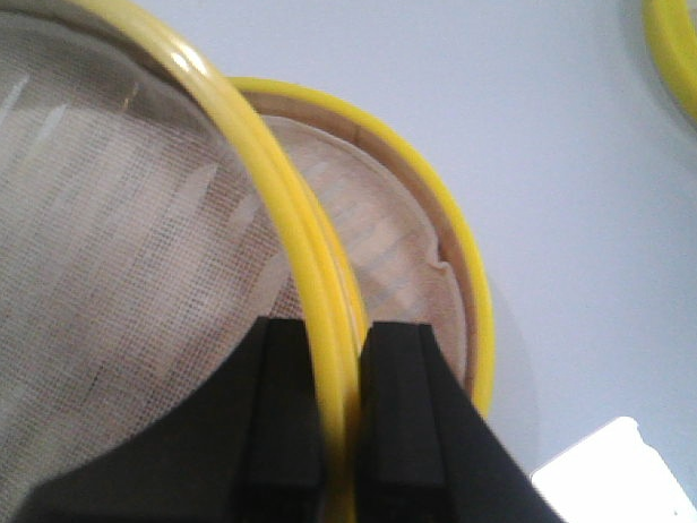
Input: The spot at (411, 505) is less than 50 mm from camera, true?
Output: No.
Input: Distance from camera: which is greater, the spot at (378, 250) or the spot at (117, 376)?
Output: spot at (378, 250)
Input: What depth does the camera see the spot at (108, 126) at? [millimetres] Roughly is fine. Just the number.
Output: 147
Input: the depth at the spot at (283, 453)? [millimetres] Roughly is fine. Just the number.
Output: 77
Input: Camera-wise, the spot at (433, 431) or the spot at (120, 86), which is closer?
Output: spot at (433, 431)
